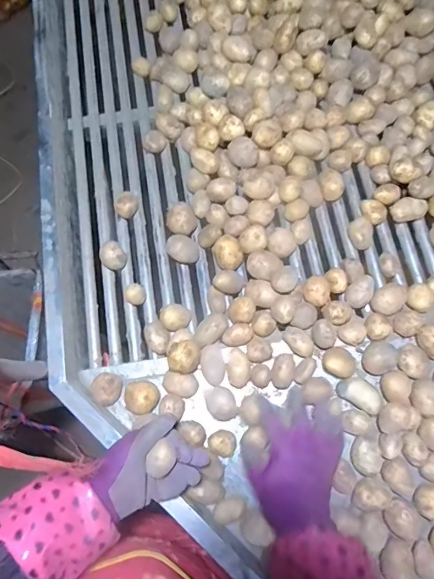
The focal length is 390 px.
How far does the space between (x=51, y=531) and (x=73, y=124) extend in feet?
2.23

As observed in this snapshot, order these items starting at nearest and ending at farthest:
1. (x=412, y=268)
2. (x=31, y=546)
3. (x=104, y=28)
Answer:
(x=31, y=546), (x=412, y=268), (x=104, y=28)

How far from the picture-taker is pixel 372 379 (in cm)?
58.5

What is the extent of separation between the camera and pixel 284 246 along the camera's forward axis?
0.61 meters

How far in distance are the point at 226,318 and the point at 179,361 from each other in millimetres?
112

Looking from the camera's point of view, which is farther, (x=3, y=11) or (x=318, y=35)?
(x=3, y=11)

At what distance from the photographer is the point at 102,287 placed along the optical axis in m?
0.65

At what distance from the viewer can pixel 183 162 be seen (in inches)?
28.03

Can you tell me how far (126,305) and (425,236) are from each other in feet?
1.68

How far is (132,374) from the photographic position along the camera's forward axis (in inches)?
23.22

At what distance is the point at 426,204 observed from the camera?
0.63 m

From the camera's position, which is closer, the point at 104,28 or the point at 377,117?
the point at 377,117

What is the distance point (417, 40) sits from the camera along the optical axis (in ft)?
2.47

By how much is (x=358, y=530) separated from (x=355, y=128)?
64.5 cm

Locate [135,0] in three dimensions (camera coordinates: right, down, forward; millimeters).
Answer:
(-174, -620, 830)

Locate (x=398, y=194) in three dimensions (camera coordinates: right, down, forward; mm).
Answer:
(305, -159, 650)

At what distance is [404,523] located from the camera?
507mm

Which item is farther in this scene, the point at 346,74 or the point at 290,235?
the point at 346,74

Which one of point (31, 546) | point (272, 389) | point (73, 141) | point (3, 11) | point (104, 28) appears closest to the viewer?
point (31, 546)

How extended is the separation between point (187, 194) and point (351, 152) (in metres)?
0.29

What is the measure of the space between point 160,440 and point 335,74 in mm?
688

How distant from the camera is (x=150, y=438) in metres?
0.46

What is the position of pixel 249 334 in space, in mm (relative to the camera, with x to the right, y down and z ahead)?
(50, 69, 587)
